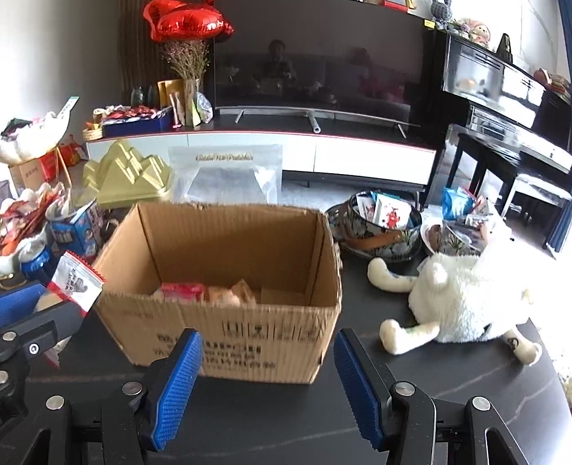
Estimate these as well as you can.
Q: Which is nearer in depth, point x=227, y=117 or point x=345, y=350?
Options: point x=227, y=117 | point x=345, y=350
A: point x=345, y=350
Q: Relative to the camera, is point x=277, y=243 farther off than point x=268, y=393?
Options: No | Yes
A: Yes
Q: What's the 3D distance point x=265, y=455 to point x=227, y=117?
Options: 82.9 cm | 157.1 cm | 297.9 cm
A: 157.1 cm
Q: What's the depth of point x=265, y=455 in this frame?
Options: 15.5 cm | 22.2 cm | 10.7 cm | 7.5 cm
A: 22.2 cm
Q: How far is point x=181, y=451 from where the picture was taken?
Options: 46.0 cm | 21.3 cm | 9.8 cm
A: 21.3 cm
